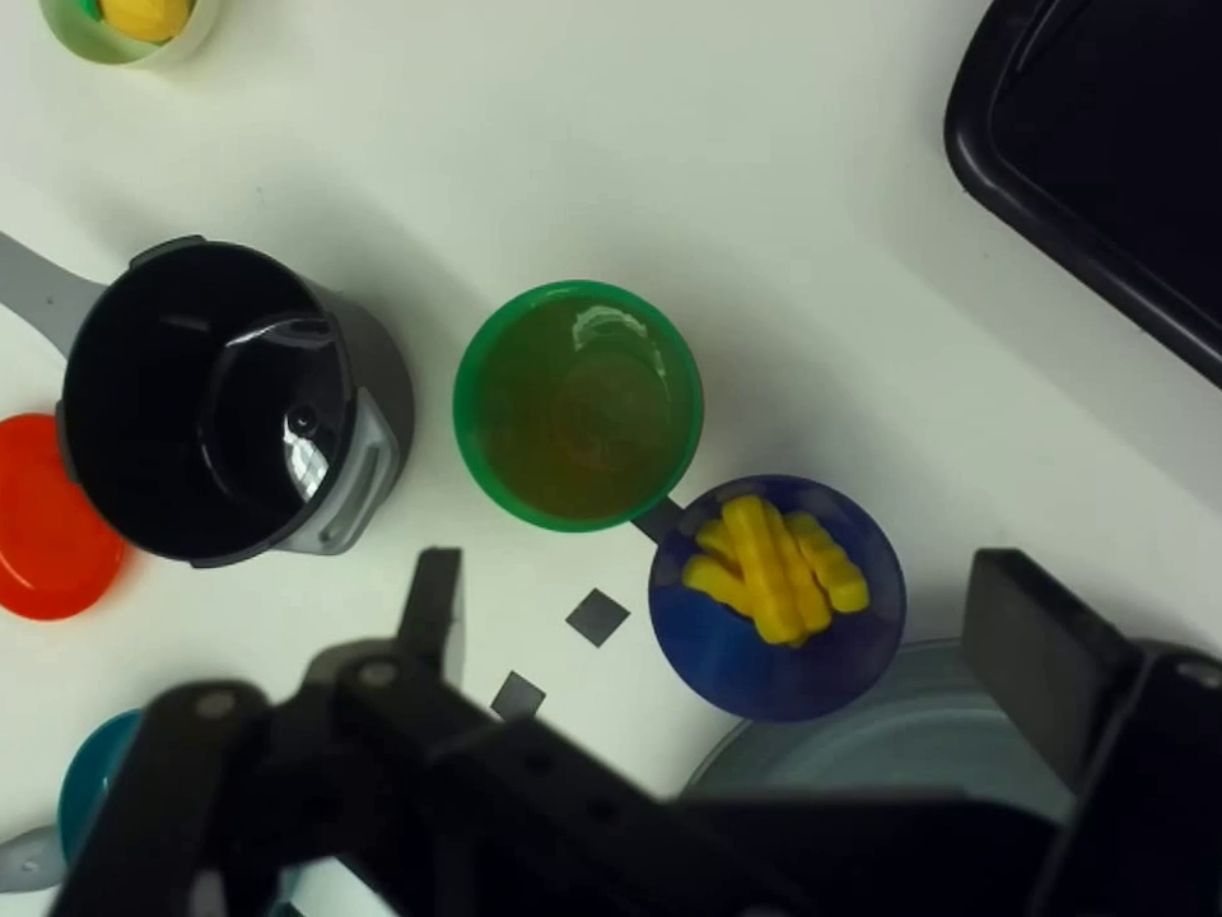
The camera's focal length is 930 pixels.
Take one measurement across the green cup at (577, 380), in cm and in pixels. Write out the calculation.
Actual span ≈ 7.8 cm
Edges: (577, 282), (577, 530)
Span in pixels = 530 - 282 = 248 px
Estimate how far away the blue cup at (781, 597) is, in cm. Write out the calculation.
Actual span ≈ 8.5 cm
Edges: (649, 597), (904, 597)
Span in pixels = 904 - 649 = 255 px
Depth = focal length * actual span / span in pixels = 930 * 8.5 / 255 = 31.0 cm
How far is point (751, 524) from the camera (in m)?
0.317
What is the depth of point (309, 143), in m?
0.401
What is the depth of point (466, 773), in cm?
9.0
